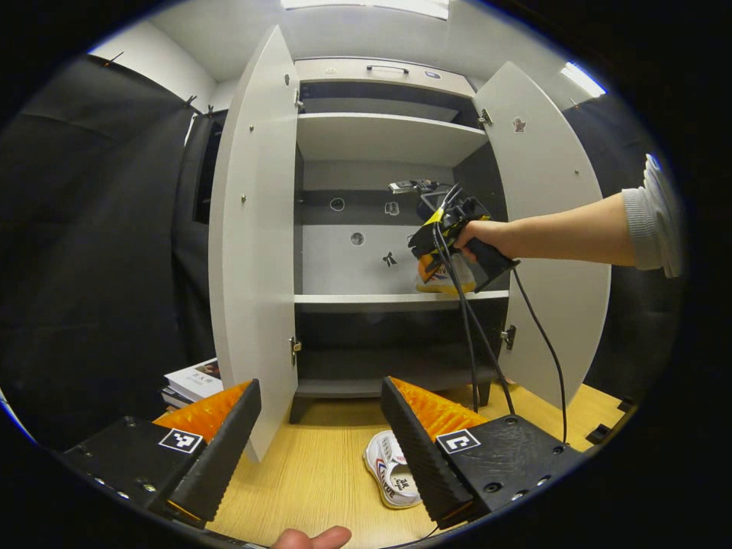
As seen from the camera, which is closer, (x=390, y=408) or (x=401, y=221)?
(x=390, y=408)

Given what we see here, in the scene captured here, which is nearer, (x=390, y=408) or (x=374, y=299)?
(x=390, y=408)

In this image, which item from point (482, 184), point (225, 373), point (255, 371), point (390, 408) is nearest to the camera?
point (390, 408)

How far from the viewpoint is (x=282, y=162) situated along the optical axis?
328mm

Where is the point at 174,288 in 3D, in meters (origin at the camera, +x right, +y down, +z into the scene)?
(-0.726, 0.061, 0.723)

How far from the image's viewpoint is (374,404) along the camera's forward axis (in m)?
0.523

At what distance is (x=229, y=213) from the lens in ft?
0.562

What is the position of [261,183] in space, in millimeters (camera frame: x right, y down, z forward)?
(-117, -121, 245)

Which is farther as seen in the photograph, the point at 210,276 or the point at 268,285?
the point at 268,285

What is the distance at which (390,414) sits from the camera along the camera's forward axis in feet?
0.402

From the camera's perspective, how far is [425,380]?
44.1 cm

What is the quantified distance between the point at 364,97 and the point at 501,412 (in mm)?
983

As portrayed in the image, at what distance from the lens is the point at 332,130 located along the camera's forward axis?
0.486m

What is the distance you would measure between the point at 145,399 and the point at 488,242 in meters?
1.099

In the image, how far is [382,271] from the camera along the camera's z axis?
0.707 m

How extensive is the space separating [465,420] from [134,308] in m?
0.911

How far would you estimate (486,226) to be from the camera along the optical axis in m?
0.297

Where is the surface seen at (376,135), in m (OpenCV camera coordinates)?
(0.040, -0.395, 0.521)

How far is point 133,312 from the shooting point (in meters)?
0.513

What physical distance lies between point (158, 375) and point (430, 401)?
97.1 cm

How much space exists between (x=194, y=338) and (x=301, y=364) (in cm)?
60.1

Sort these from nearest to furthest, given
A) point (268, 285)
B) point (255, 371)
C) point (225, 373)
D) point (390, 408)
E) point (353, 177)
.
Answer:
point (390, 408) < point (225, 373) < point (255, 371) < point (268, 285) < point (353, 177)

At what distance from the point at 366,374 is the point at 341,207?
50.8 centimetres
